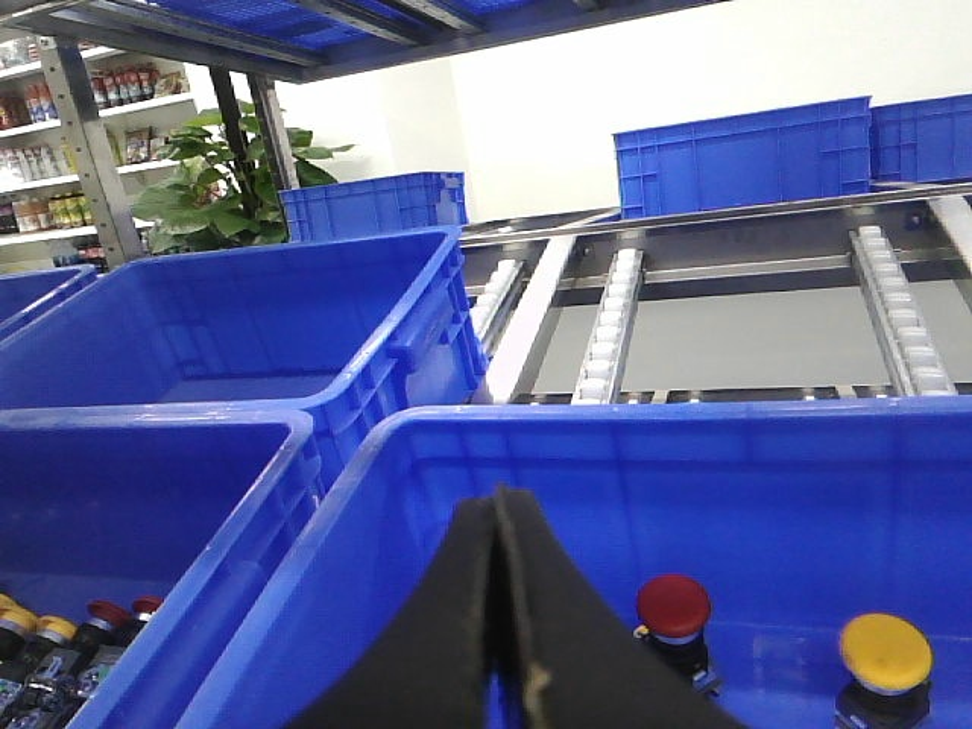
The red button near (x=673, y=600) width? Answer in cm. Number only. 3.7
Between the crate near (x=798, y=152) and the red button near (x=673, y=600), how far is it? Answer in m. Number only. 1.123
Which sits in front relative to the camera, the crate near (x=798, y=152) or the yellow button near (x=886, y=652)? yellow button
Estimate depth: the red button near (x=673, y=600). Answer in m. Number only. 0.401
